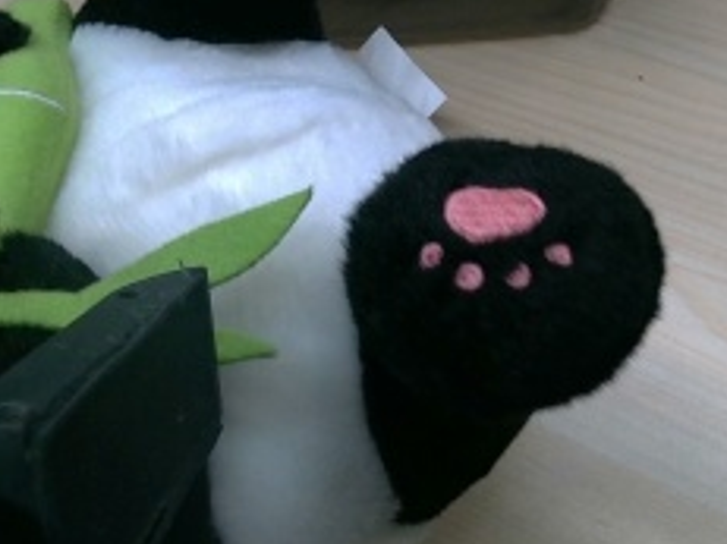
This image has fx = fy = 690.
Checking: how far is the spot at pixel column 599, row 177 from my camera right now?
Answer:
9.4 cm
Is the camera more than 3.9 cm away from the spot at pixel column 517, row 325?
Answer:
Yep
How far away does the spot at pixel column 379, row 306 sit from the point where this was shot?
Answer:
9.7 cm
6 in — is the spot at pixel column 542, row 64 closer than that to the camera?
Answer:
Nope
